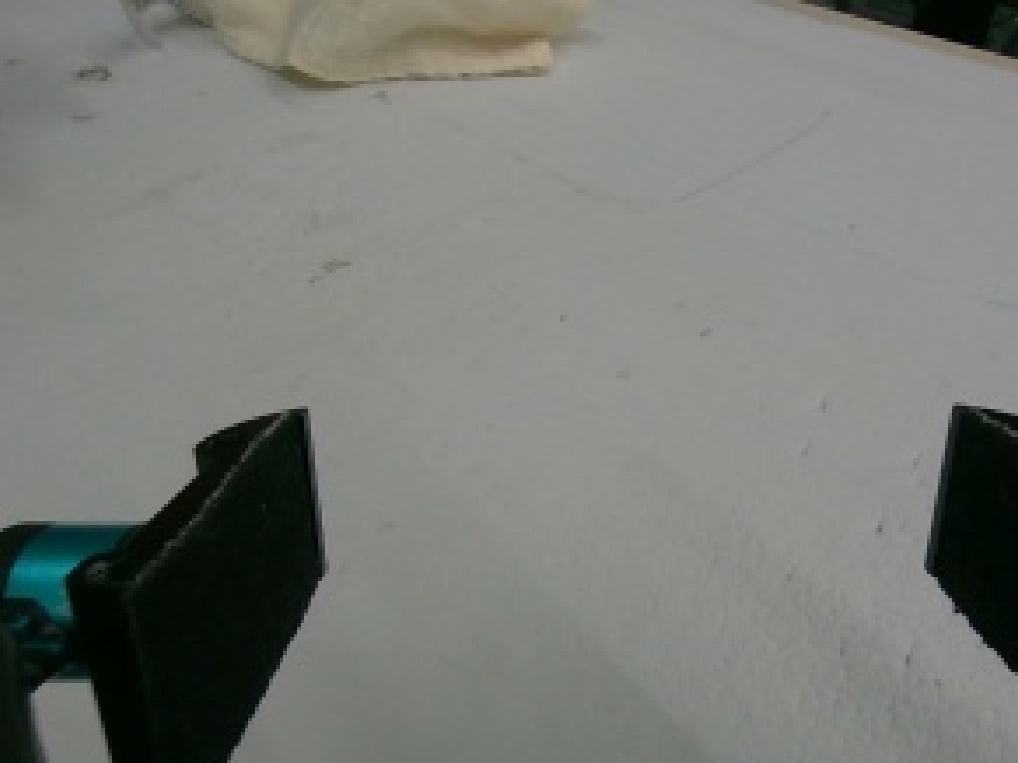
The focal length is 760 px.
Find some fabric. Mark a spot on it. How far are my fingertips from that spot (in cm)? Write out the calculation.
Where the fingertips would meet: at (604, 463), depth ≈ 11.2 cm
Fabric: at (341, 40), depth ≈ 36.4 cm
Ahead = object depth − fingertip depth = 36.4 − 11.2 = 25.2 cm
Right of the fingertips ≈ -10.7 cm
Down from the fingertips ≈ -18.9 cm
Distance = √(ahead² + right² + down²) = √(25.2² + (-10.7)² + (-18.9)²) = 33.3 cm
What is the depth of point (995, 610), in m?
0.089
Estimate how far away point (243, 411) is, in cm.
21.0
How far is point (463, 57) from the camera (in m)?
0.380
